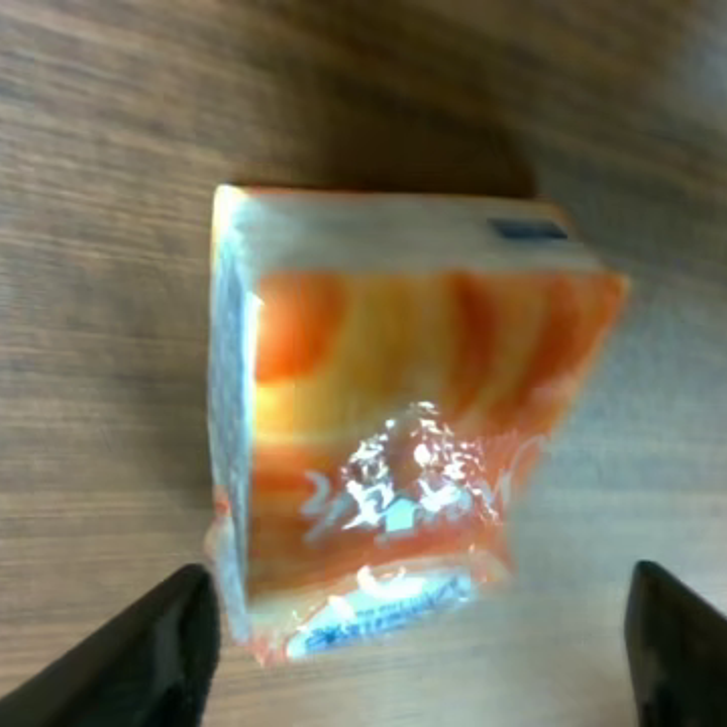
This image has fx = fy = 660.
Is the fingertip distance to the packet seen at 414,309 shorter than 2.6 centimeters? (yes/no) No
